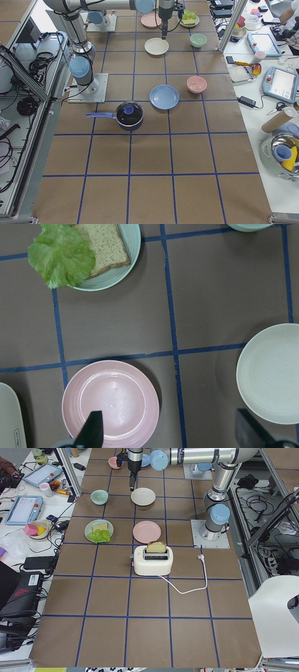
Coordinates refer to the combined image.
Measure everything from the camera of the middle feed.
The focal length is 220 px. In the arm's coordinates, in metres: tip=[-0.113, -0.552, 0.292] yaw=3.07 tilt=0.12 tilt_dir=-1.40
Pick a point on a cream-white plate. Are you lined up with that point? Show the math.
Cream-white plate: at (271, 373)
Spot straight below the gripper: (162, 364)
Gap right in the picture ≈ 0.225 m
Gap up in the picture ≈ -0.021 m
Picture right, in the arm's axes = (cos(yaw), sin(yaw)) = (cos(3.07), sin(3.07)) = (-0.997, 0.072)
Picture up, in the arm's axes = (-sin(yaw), cos(yaw)) = (-0.072, -0.997)
Move = gap right × picture right + gap up × picture up = 0.225 × (-0.997, 0.072) + (-0.021) × (-0.072, -0.997) = (-0.223, 0.037) m
New position = tip + move = (-0.113, -0.552) + (-0.223, 0.037) = (-0.336, -0.515) m
Length of the move = √((-0.223)² + 0.037²) = 0.226 m
Lined up (within 0.02 m)? 0.226 ≥ 0.02, so no
